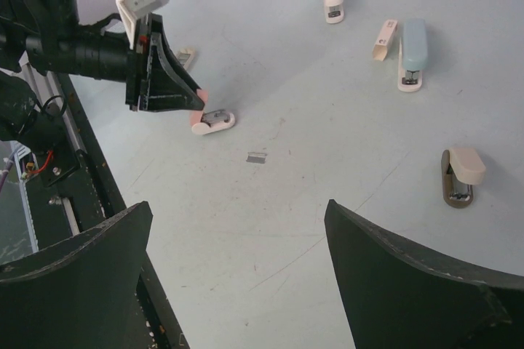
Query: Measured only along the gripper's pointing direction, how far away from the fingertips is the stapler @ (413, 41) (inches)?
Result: Approximately 12.2 in
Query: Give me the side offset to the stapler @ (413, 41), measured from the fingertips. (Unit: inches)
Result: Right by 9.0 in
